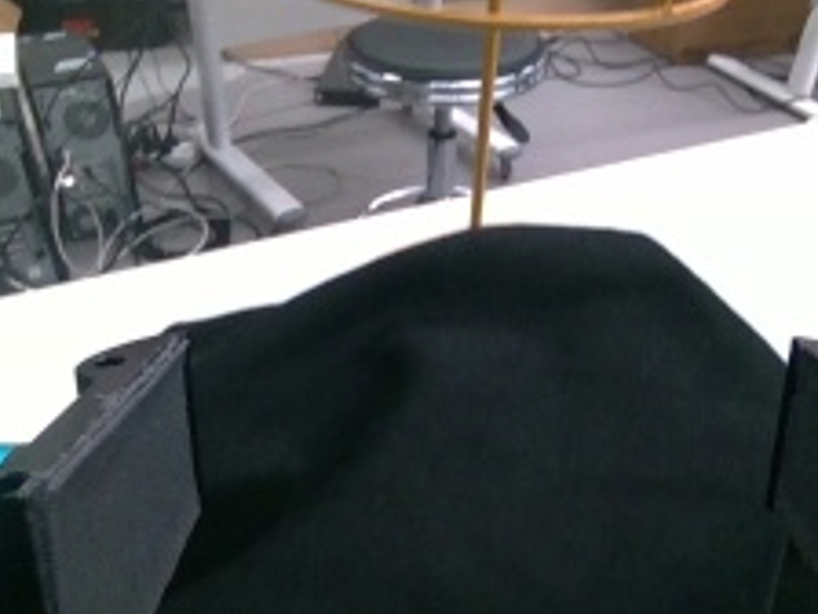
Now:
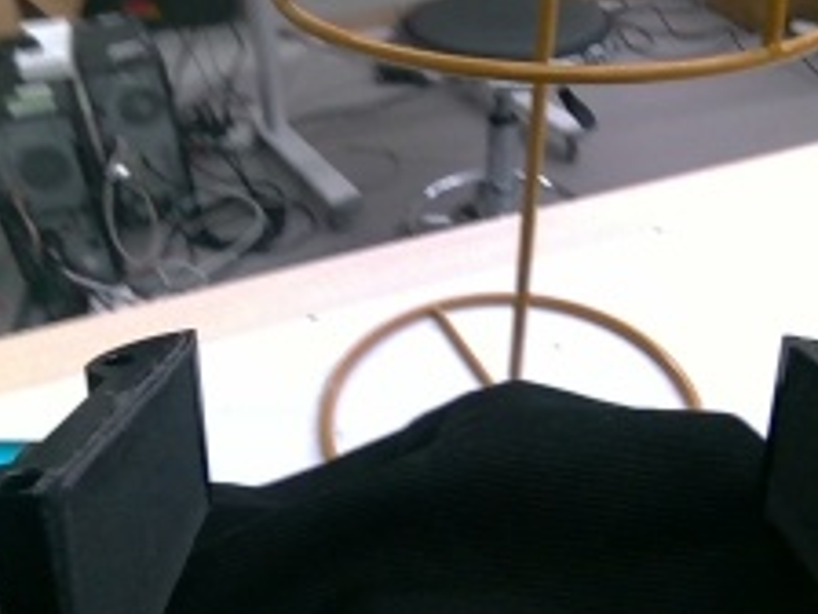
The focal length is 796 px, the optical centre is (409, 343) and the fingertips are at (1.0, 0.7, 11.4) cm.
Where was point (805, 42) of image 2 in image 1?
[692, 7]
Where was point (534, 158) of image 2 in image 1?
[483, 149]
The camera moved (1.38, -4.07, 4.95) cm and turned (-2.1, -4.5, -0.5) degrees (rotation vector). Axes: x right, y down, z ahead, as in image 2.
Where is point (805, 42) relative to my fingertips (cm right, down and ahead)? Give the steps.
In image 1: (692, 7)
Lens distortion: small
With the camera's turn undone = (692, 7) rotated by (2.1, 4.5, 0.5) degrees = (773, -37)
Disparity in y = -37 − 42 = -79 px
Pixels from centre = -37 − 343 = -380 px
Depth = (focal length × move down − pixels from centre × move ahead) ÷ disparity = (796 × (-4.07) − (-380) × 4.95) ÷ (-79) = (-3239.72 − (-1881)) ÷ (-79) = -1358.72 ÷ (-79) = 17.2 cm
Right of the camera = (x − centre x) × depth ÷ focal length = (805 − 409) × 17.2 ÷ 796 = 8.6 cm
Down from the camera = (y − centre y) × depth ÷ focal length = (42 − 343) × 17.2 ÷ 796 = -6.5 cm
From the fingertips = (right, down, depth) − fingertips = (8.6, -6.5, 17.2) − (1.0, 0.7, 11.4) = (7.6, -7.2, 5.8) cm
Between the fingers? no
